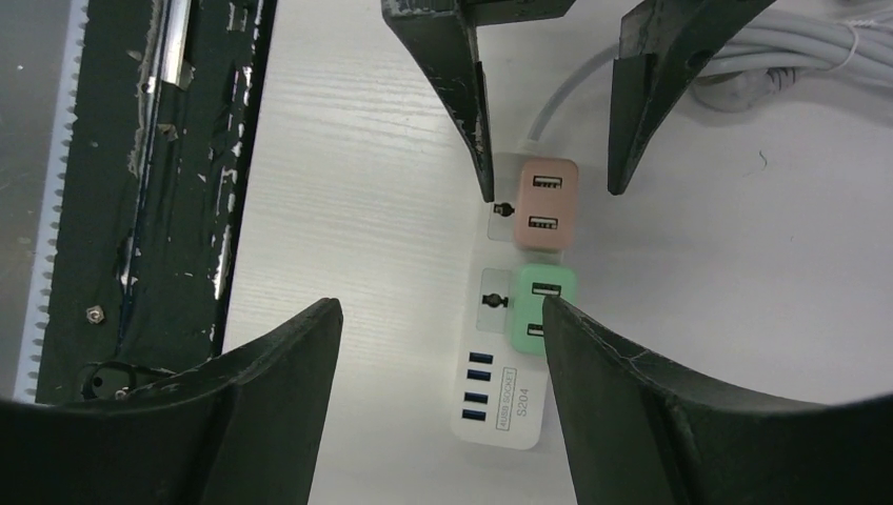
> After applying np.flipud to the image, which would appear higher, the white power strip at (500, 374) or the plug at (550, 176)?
the white power strip
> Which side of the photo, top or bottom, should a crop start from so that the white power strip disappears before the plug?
bottom
